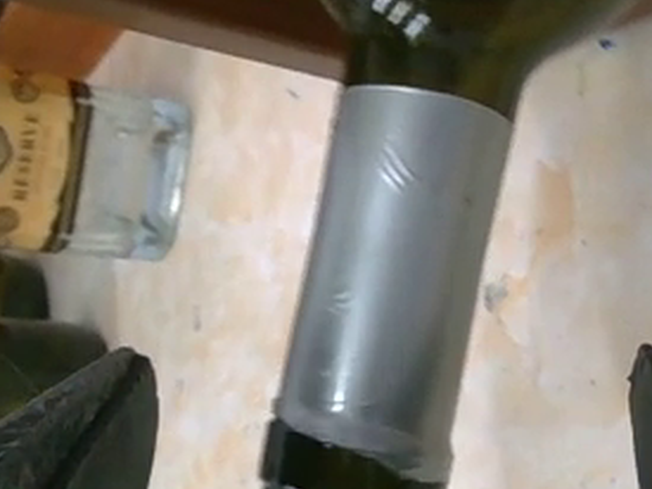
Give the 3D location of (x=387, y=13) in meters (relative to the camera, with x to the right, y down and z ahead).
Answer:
(0.009, -0.034, 0.151)

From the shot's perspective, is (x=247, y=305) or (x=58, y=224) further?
(x=58, y=224)

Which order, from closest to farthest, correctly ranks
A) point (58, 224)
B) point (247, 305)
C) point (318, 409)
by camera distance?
1. point (318, 409)
2. point (247, 305)
3. point (58, 224)

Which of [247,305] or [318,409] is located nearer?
[318,409]

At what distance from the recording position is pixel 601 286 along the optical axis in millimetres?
215

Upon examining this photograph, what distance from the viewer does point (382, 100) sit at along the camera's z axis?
0.152 m

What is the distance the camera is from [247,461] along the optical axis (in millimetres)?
331

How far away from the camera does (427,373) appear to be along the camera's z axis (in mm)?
148

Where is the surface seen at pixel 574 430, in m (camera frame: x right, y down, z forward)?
(0.054, 0.040, 0.217)

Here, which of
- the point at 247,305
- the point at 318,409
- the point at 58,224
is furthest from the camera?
the point at 58,224

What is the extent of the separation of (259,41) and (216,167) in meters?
0.162

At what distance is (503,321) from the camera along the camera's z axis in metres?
0.239

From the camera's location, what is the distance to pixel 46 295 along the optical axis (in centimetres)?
50.4

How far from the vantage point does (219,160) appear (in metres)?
0.370

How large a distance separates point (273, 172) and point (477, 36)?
192 mm

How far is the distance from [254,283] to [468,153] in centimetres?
19.6

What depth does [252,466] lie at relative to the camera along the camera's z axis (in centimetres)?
32.7

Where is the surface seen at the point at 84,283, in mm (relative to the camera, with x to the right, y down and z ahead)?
(-106, 17, 468)

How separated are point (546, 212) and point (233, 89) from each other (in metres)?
0.168

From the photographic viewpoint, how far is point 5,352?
0.407 meters

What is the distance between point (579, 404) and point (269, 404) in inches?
5.13

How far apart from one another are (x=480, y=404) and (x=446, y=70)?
0.375 ft

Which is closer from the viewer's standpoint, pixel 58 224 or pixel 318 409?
pixel 318 409
